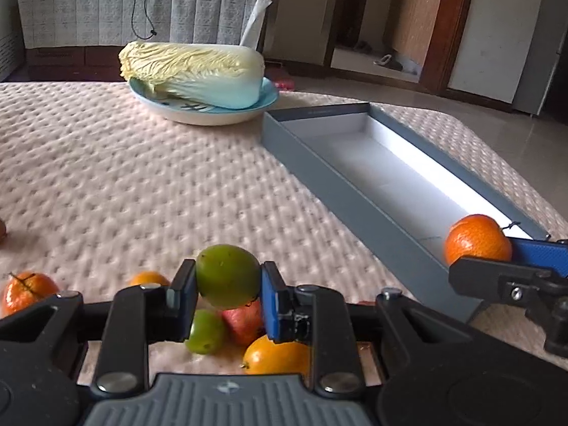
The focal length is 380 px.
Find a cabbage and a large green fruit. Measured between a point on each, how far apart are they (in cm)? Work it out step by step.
Cabbage: at (220, 75), depth ~ 46.3 cm
Large green fruit: at (229, 279), depth ~ 13.9 cm
Gap in the image plane ~ 17.0 cm
Depth gap = 46.3 - 13.9 = 32.4 cm
Distance = sqrt(gap in the image plane**2 + depth gap**2) = sqrt(17.0**2 + 32.4**2) = 36.6 cm
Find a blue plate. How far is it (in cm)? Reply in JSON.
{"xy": [175, 110], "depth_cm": 42.8}
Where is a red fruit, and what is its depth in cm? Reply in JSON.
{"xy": [246, 324], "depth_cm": 20.8}
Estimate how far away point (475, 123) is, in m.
2.19
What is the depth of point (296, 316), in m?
0.10
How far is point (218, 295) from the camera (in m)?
0.14
